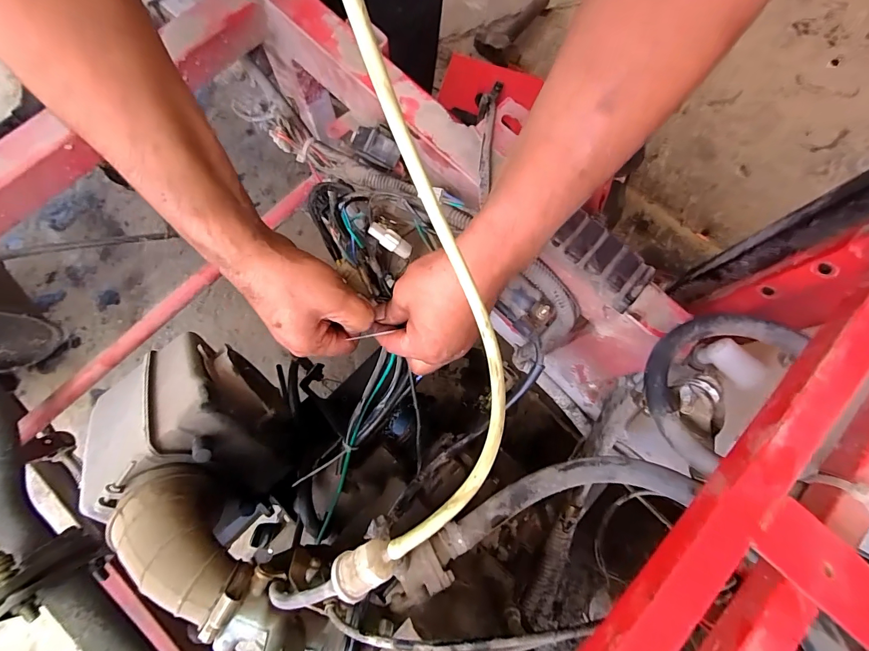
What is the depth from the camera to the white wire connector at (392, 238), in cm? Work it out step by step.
Edge pixels: (369, 225), (411, 255)
Real size parallel to the image plane ≈ 4.6 cm
Apparent size = √((411 - 369)² + (255 - 225)²) = 52 px
Focal length ≈ 410 px
Distance = focal length × real size / apparent size = 410 × 4.6 / 52 = 36.3 cm
